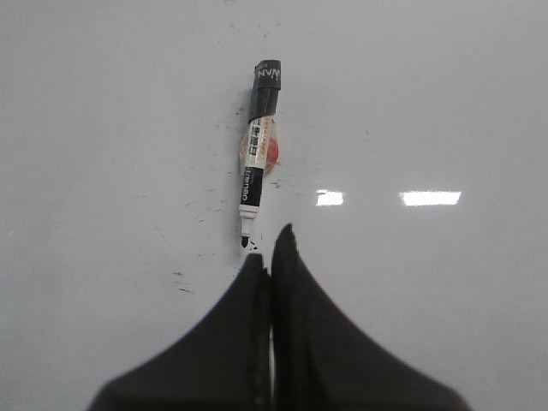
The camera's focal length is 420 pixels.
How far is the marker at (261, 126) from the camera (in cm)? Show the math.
Physical size ≈ 13.7 cm
Edges: (245, 246), (270, 60)
Size in the image = √((270 - 245)² + (246 - 60)²) = 188 px
Depth = focal length × physical size / size in the image = 420 × 13.7 / 188 = 30.6 cm
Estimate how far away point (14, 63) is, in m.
0.350
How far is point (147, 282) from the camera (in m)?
0.315
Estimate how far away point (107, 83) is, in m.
0.345
